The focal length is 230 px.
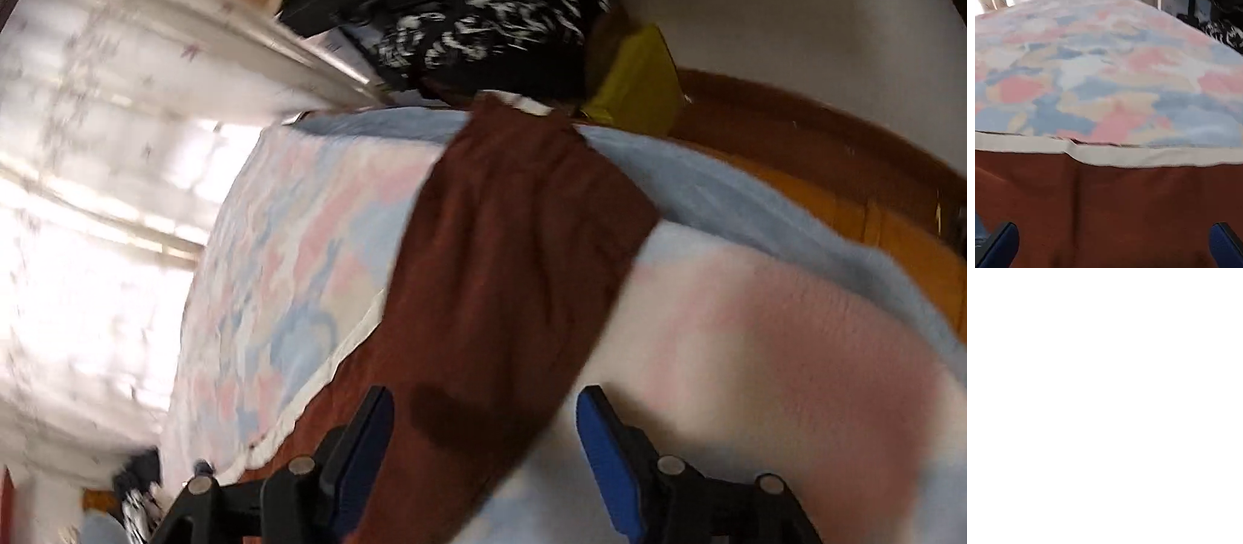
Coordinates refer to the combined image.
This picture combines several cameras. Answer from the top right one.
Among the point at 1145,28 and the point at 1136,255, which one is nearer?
the point at 1136,255

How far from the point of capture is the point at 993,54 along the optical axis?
0.48 metres

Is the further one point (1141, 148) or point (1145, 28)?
point (1145, 28)

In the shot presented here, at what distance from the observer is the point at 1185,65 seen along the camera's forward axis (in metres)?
0.37

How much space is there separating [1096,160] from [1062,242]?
97 mm

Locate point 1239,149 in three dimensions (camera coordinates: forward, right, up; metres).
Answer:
(0.233, 0.152, -0.014)

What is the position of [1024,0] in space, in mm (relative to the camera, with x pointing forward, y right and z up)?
(1001, -448, 727)

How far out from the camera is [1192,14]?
876mm

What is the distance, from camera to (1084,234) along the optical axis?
16.8 centimetres

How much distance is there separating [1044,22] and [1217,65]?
1.616 ft

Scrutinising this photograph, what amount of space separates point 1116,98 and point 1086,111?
0.05m

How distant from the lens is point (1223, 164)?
215 millimetres

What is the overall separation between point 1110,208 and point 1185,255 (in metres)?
0.07

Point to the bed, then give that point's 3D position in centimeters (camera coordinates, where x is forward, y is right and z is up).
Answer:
[1094, 72], at (37.3, -2.4, 10.4)

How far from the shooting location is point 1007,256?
0.09m

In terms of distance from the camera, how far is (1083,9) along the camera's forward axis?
2.163 ft

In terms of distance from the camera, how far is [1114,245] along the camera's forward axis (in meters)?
0.15

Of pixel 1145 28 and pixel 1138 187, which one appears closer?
pixel 1138 187

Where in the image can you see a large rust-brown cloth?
(1148, 216)
